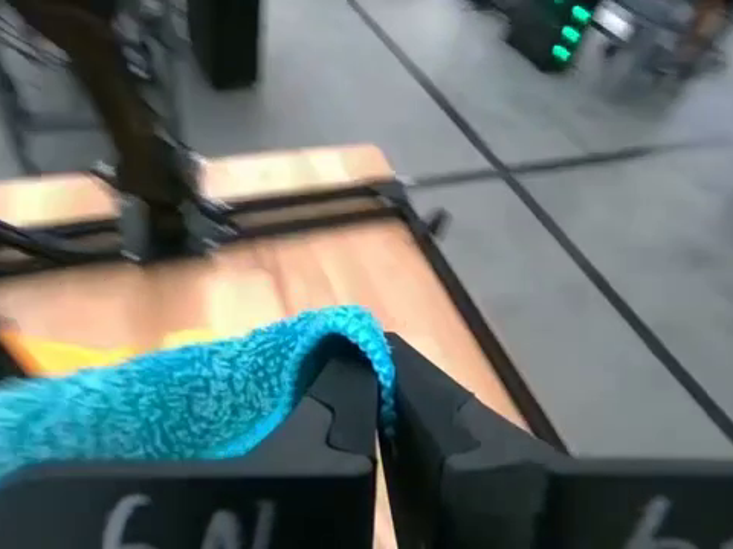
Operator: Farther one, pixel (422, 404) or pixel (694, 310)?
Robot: Pixel (694, 310).
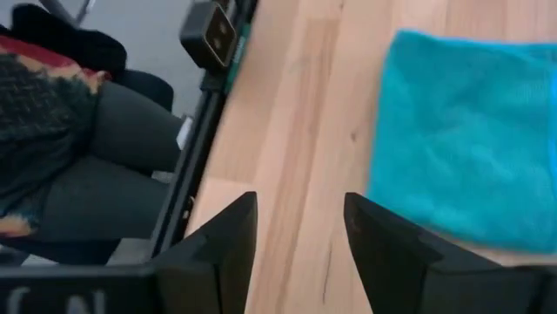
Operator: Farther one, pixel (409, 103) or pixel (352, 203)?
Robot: Pixel (409, 103).
